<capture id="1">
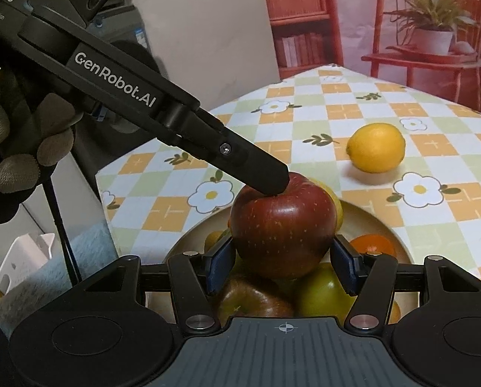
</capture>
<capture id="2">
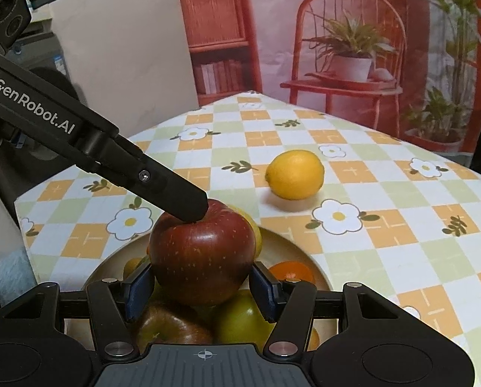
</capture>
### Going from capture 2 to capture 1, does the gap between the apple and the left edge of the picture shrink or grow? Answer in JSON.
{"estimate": "grow"}

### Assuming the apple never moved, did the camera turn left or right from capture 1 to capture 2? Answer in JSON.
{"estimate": "right"}

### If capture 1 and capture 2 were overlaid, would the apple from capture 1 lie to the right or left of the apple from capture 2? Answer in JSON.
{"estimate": "right"}

